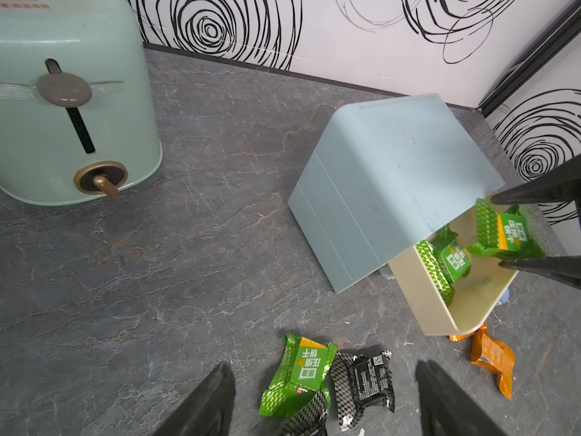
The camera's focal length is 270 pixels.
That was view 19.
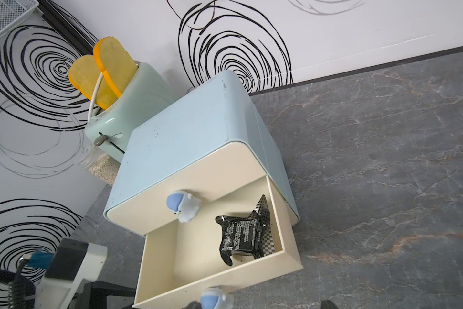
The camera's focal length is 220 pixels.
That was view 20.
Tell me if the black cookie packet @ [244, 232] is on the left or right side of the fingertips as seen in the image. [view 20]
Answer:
left
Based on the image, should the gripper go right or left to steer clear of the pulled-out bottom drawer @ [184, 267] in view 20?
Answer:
right
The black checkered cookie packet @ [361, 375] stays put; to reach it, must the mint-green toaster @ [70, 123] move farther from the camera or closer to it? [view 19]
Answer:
farther
